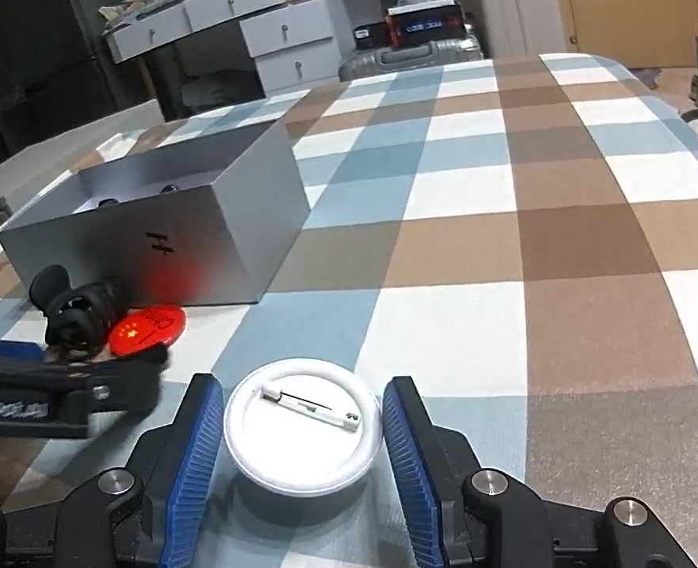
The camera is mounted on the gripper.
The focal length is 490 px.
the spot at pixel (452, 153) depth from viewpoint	34 centimetres
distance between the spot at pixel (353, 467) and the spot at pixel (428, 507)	4 centimetres
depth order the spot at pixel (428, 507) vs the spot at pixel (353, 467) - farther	the spot at pixel (353, 467)
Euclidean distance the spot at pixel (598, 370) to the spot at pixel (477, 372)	4 centimetres
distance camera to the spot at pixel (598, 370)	15 centimetres
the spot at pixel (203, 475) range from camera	10 centimetres
